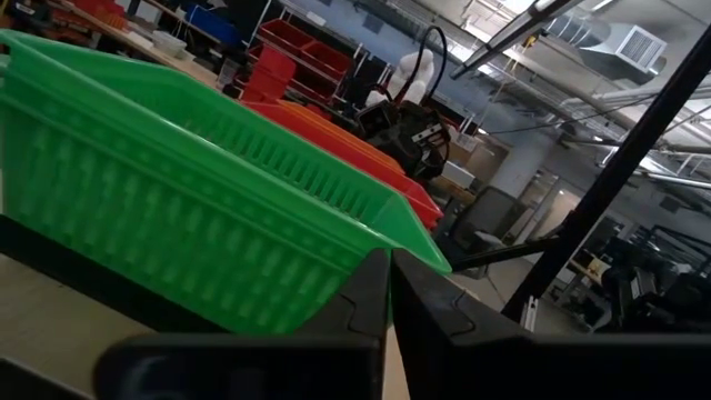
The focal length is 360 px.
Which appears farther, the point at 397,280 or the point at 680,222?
the point at 680,222

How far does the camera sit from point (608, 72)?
4174 millimetres

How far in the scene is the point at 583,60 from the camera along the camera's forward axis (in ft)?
14.090

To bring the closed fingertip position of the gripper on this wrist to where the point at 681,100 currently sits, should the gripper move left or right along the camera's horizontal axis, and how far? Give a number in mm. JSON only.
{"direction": "right", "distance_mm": 584}

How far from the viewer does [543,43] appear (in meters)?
4.694

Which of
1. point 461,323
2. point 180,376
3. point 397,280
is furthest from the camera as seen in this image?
point 397,280

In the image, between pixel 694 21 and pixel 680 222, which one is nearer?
pixel 694 21

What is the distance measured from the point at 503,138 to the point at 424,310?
5.719m

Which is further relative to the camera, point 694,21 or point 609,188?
point 694,21

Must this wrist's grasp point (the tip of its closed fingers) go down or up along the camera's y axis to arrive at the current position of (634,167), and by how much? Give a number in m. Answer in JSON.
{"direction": "up", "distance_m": 0.088}

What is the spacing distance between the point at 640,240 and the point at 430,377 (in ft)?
21.666

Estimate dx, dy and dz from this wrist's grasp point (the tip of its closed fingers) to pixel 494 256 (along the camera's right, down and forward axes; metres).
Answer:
(0.273, 0.090, 0.632)

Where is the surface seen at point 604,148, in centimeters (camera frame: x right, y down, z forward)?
(363.8, -81.1, 524.7)

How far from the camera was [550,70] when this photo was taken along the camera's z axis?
15.550ft

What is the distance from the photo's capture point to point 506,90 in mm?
5179

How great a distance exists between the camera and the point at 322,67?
14.451 ft

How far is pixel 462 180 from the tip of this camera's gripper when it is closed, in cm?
237.3

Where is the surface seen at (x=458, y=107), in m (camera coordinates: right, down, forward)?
(1.464, -1.403, 5.238)

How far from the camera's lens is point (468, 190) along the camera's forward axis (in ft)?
7.955

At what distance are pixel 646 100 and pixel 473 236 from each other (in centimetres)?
316.5

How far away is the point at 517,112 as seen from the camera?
521.3cm

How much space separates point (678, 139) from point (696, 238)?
144.2 centimetres

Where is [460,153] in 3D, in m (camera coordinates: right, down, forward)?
(0.758, -0.366, 2.657)

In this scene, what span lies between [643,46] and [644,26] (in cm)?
27.3

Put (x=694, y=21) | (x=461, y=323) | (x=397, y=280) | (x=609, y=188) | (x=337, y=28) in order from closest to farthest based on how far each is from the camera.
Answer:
(x=461, y=323)
(x=397, y=280)
(x=609, y=188)
(x=694, y=21)
(x=337, y=28)

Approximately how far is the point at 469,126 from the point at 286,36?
109.95 inches

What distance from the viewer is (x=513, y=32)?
11.195ft
